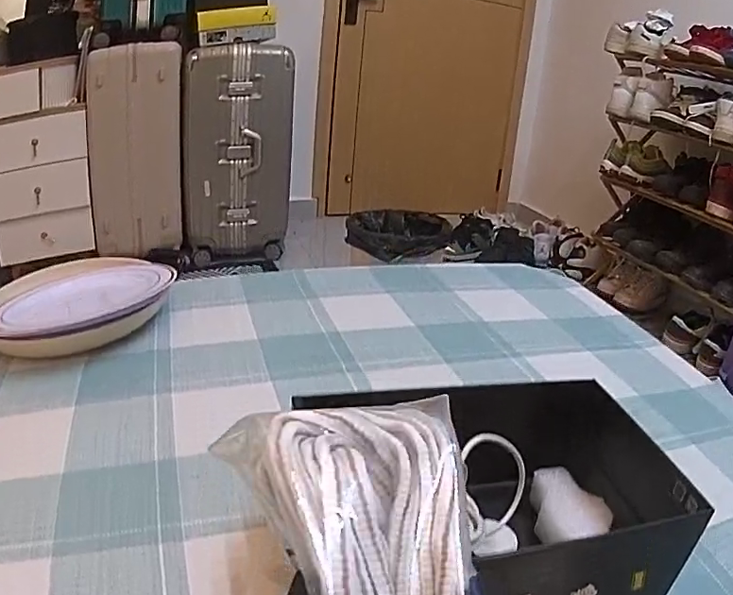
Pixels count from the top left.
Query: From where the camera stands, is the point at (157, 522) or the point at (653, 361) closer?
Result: The point at (157, 522).
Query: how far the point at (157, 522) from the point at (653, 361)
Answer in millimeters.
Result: About 467 mm.
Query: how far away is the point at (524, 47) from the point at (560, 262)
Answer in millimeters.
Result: About 1127 mm.
